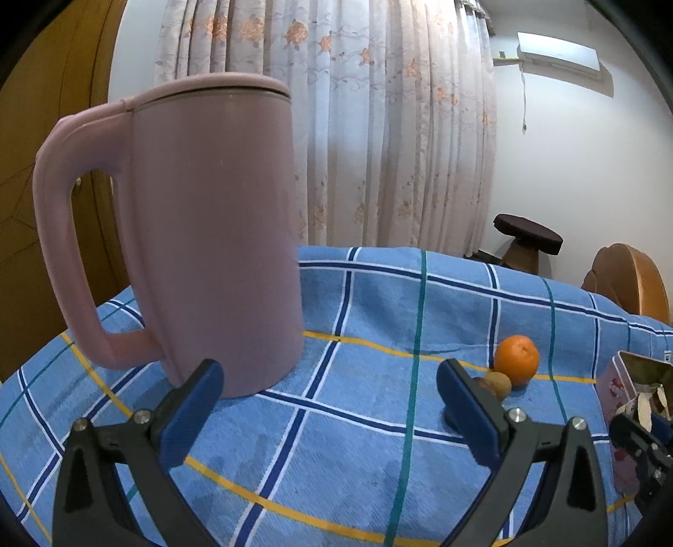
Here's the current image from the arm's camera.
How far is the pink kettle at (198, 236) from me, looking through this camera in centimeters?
12.0 centimetres
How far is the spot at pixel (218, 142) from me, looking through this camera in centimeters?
10.4 centimetres
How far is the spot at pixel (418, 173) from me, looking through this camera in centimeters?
117.8 centimetres
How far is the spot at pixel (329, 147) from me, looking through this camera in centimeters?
91.8 centimetres
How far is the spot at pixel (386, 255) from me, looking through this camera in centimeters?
26.8 centimetres
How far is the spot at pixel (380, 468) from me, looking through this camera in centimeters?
12.8 centimetres
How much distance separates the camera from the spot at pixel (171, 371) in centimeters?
16.3 centimetres
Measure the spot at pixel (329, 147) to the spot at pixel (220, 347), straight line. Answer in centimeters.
97.1 centimetres
